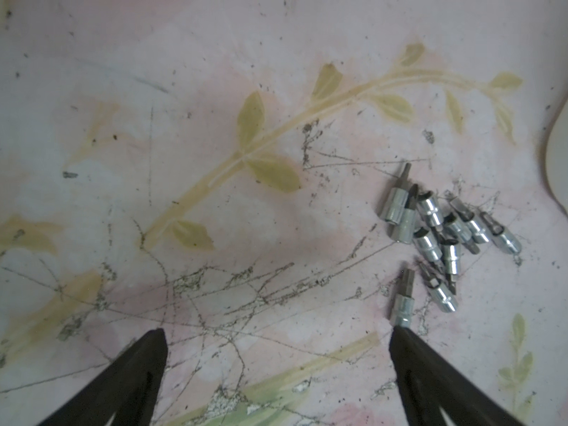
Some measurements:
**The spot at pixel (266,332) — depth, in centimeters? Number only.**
12.7

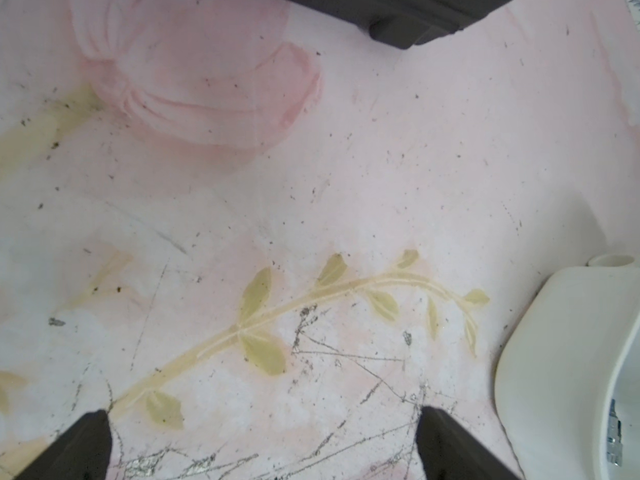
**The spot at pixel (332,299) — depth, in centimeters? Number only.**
18.6

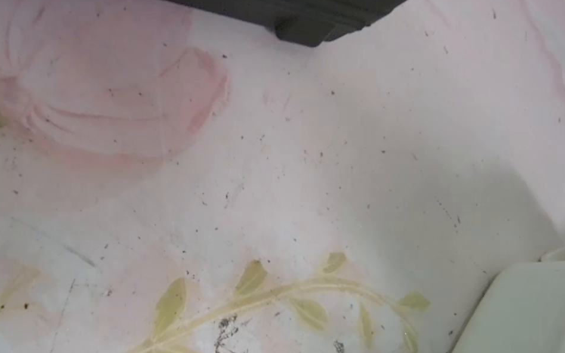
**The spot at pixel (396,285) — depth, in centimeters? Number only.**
26.5

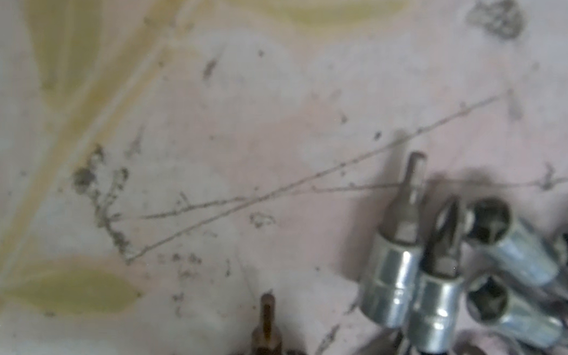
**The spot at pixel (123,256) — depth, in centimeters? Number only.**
7.7

